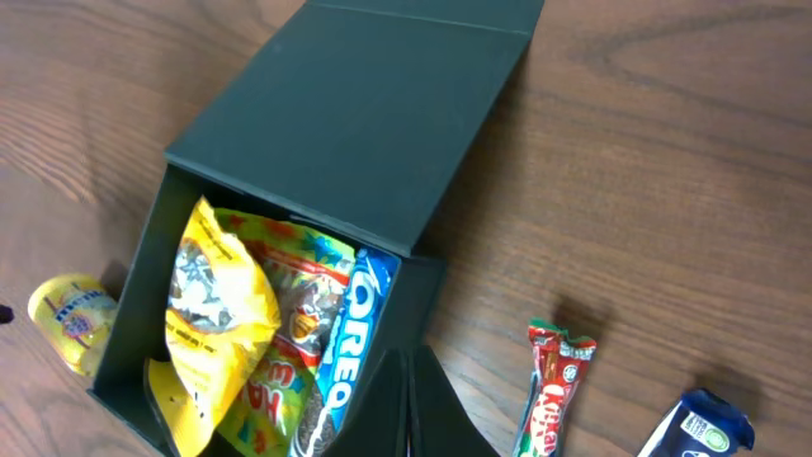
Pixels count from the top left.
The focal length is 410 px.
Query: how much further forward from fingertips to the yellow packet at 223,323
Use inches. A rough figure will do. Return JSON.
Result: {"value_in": 6}
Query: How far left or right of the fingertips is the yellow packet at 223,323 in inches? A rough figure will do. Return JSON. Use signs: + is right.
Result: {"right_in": -5}
